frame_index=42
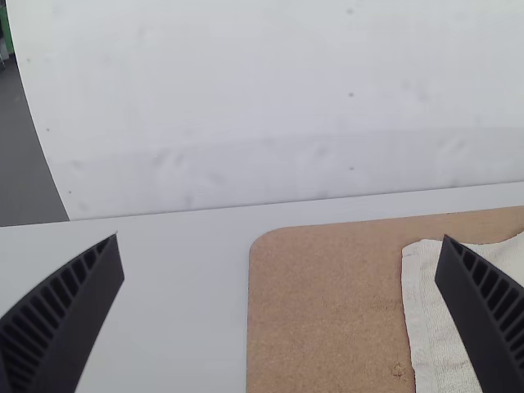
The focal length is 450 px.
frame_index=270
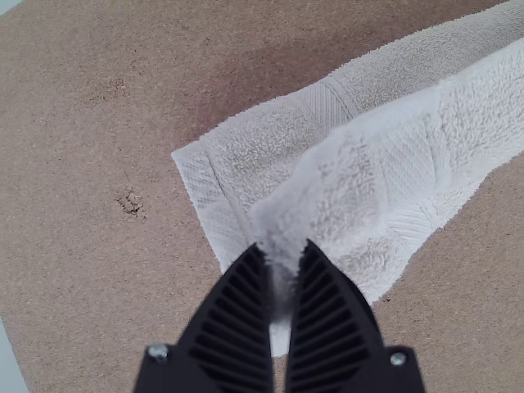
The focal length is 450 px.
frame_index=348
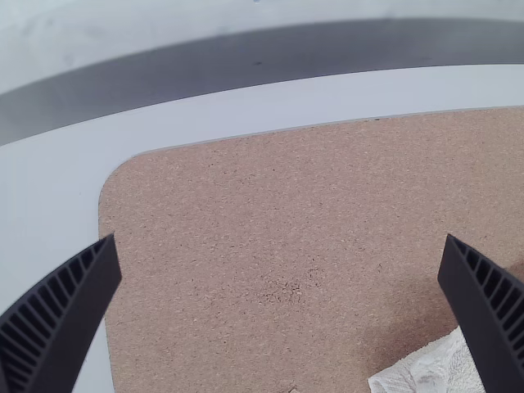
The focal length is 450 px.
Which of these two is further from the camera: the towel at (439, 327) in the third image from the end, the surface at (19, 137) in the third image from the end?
Comparing how far the towel at (439, 327) in the third image from the end and the surface at (19, 137) in the third image from the end are from the camera, the farther is the surface at (19, 137) in the third image from the end.
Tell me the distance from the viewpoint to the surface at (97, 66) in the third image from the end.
Measured from the camera, the surface at (97, 66) in the third image from the end is 0.633 meters away.
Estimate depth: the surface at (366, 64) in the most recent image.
The depth at the surface at (366, 64) in the most recent image is 0.731 meters.
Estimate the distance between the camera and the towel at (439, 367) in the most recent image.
The towel at (439, 367) in the most recent image lies at roughly 0.255 meters from the camera.
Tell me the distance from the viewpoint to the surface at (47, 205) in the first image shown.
From where the picture was taken, the surface at (47, 205) in the first image shown is about 1.682 meters away.
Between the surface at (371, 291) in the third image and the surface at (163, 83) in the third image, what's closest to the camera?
Comparing the surface at (371, 291) in the third image with the surface at (163, 83) in the third image, the nearer to the camera is the surface at (371, 291) in the third image.
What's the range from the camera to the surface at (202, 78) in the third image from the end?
The surface at (202, 78) in the third image from the end appears at a camera distance of 0.673 meters.
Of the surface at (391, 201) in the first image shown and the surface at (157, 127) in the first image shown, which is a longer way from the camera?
Seen from the camera, of the surface at (391, 201) in the first image shown and the surface at (157, 127) in the first image shown the further one is the surface at (157, 127) in the first image shown.
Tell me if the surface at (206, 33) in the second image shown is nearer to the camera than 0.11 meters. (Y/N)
N
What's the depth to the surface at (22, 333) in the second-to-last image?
Looking through the camera, the surface at (22, 333) in the second-to-last image is about 0.228 meters away.
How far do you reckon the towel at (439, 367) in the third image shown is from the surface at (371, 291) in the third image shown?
The estimated distance from the surface at (371, 291) in the third image shown to the towel at (439, 367) in the third image shown is 0.071 meters.
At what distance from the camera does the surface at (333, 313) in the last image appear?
Relative to the camera, the surface at (333, 313) in the last image sits at a depth of 0.283 meters.
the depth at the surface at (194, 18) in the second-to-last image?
The surface at (194, 18) in the second-to-last image appears at a camera distance of 0.251 meters.
